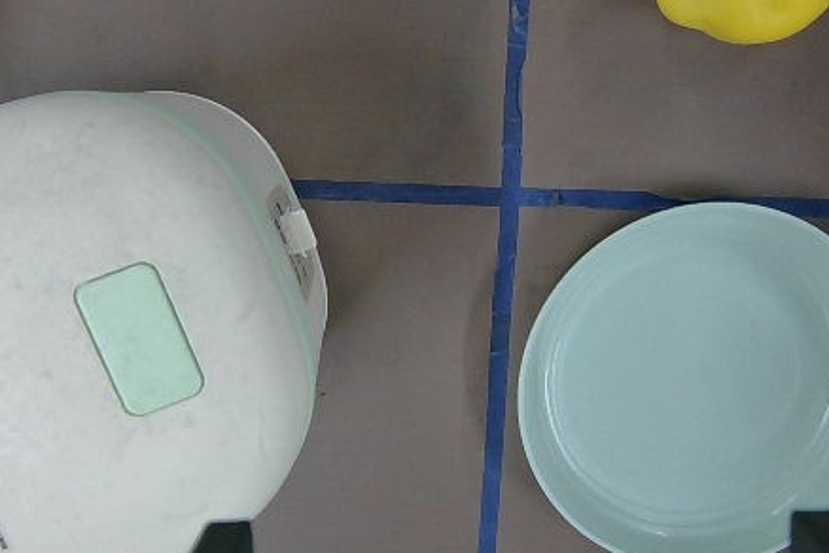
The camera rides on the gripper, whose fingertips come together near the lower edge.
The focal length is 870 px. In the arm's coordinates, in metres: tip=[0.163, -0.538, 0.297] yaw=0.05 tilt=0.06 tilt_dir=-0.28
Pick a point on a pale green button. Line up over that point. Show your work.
Pale green button: at (125, 305)
Where the gripper would land: (445, 263)
Error right in the picture ≈ -0.104 m
Error up in the picture ≈ 0.021 m (as if seen from straight overhead; perspective puts the point's pixel below the landing spot)
Picture right, in the arm's axes = (cos(yaw), sin(yaw)) = (cos(0.05), sin(0.05)) = (0.999, 0.050)
Picture up, in the arm's axes = (-sin(yaw), cos(yaw)) = (-0.050, 0.999)
Move = error right * picture right + error up * picture up = -0.104 * (0.999, 0.050) + 0.021 * (-0.050, 0.999) = (-0.105, 0.016) m
Goal = tip + move = (0.163, -0.538) + (-0.105, 0.016) = (0.058, -0.522) m
Distance to move = sqrt((-0.105)^2 + 0.016^2) = 0.106 m
Lined up before the move (within 0.02 m)? 0.106 >= 0.02, so no
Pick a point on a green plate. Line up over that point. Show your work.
Green plate: at (708, 377)
Where the gripper would land: (445, 263)
Error right in the picture ≈ 0.142 m
Error up in the picture ≈ -0.066 m
Picture right, in the arm's axes = (cos(yaw), sin(yaw)) = (cos(0.05), sin(0.05)) = (0.999, 0.050)
Picture up, in the arm's axes = (-sin(yaw), cos(yaw)) = (-0.050, 0.999)
Move = error right * picture right + error up * picture up = 0.142 * (0.999, 0.050) + (-0.066) * (-0.050, 0.999) = (0.145, -0.059) m
Goal = tip + move = (0.163, -0.538) + (0.145, -0.059) = (0.308, -0.597) m
Distance to move = sqrt(0.145^2 + (-0.059)^2) = 0.157 m
Lined up before the move (within 0.02 m)? 0.157 >= 0.02, so no
